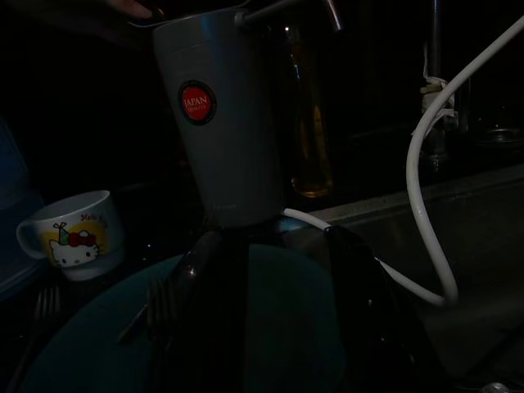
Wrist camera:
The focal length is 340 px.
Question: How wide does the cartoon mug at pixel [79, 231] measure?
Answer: roughly 109 millimetres

